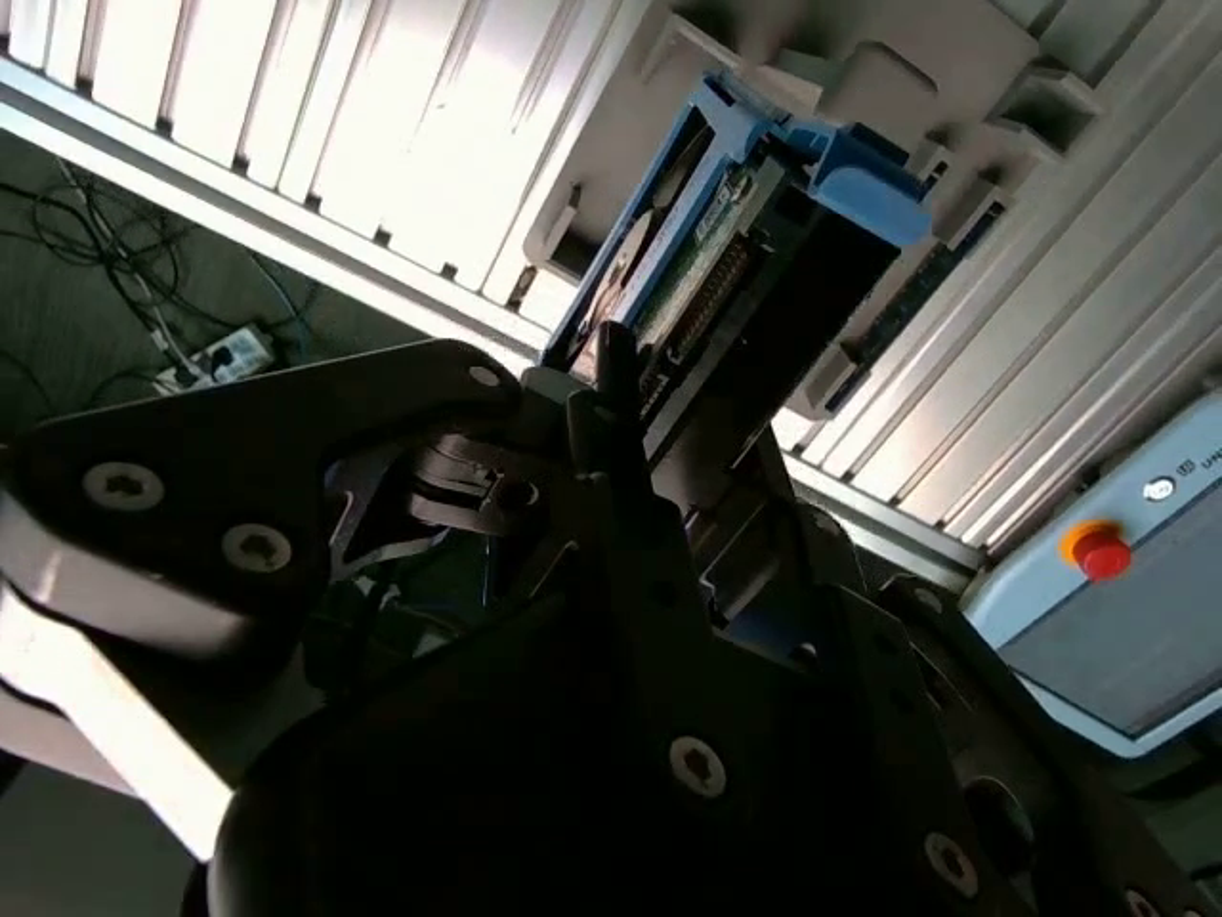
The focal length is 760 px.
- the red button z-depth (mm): 453
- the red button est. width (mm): 30
